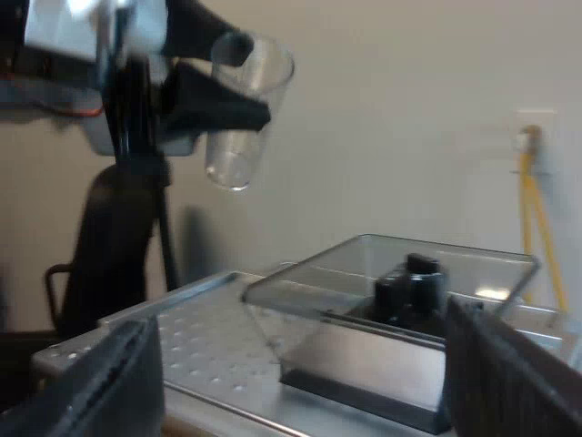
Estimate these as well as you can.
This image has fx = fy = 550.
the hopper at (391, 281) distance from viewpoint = 0.349m
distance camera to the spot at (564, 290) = 1.090m
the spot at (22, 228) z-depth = 2.186m
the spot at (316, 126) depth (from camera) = 1.327m
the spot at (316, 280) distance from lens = 0.387m
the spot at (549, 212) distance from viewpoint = 1.074m
